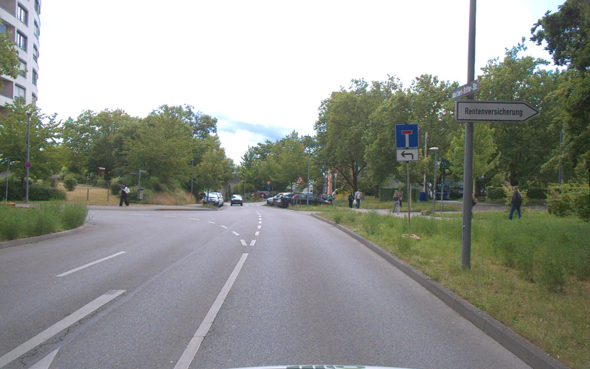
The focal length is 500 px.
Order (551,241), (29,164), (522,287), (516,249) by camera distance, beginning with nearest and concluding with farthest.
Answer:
(522,287) → (516,249) → (551,241) → (29,164)

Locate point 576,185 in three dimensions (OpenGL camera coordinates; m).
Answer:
(13.46, -0.19, -24.17)

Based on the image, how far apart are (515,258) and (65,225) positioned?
12732 millimetres

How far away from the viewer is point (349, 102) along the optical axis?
7279cm

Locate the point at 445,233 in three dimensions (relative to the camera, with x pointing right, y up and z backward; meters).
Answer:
(3.97, -1.35, -13.52)

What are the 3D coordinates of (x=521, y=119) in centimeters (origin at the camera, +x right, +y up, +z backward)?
(376, 100, -844)

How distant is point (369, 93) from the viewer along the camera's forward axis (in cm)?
7026

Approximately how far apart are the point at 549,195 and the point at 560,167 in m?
12.9

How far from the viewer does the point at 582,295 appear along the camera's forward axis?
6.49 meters

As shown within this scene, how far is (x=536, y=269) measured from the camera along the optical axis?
7.95m

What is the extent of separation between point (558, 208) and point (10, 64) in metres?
26.0

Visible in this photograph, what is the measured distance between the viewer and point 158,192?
46836 millimetres

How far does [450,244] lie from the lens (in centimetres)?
1120

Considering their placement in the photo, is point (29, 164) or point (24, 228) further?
point (29, 164)

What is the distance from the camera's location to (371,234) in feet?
46.4

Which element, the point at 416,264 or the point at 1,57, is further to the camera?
the point at 1,57

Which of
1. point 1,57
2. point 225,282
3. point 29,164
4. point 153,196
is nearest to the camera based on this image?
point 225,282

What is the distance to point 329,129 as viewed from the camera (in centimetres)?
7161

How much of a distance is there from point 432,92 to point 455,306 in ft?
165

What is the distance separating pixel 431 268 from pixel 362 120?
204 ft

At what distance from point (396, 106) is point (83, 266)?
4525cm

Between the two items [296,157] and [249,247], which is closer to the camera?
[249,247]

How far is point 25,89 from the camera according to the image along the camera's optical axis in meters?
55.0
